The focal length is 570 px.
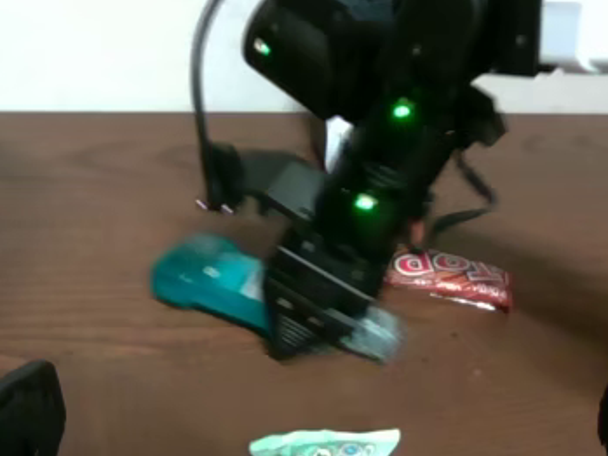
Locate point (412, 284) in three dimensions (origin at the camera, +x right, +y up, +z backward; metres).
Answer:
(0.089, -0.046, -0.465)

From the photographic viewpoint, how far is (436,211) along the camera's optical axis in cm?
56.0

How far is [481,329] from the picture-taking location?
1.445ft

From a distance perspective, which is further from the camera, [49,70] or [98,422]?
[49,70]

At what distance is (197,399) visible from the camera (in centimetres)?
36.5

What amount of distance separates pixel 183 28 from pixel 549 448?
51.7 cm

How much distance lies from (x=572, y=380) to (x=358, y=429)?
16.9cm

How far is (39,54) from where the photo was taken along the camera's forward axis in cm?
58.9

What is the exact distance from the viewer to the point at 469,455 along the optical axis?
1.164 ft

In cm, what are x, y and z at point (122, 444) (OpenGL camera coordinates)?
(-10.4, -12.4, -33.6)

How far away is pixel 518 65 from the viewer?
229 mm

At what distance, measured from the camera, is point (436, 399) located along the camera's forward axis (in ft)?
1.261

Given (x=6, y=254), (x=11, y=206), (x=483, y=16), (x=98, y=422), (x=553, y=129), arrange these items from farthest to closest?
(x=553, y=129) → (x=11, y=206) → (x=6, y=254) → (x=98, y=422) → (x=483, y=16)

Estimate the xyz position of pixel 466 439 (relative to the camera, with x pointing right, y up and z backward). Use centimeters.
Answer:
(10.4, -13.5, -36.3)

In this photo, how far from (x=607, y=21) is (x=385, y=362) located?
270 mm

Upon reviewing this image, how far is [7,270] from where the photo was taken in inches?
16.96

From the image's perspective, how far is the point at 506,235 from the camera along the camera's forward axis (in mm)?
543

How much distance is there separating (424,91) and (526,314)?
27.2 cm

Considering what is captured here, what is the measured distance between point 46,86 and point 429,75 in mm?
500

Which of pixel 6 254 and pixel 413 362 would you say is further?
pixel 6 254

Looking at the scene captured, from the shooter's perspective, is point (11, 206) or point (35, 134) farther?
point (35, 134)

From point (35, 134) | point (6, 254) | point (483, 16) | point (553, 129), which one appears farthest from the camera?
point (553, 129)

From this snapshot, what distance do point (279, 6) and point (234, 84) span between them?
369 mm
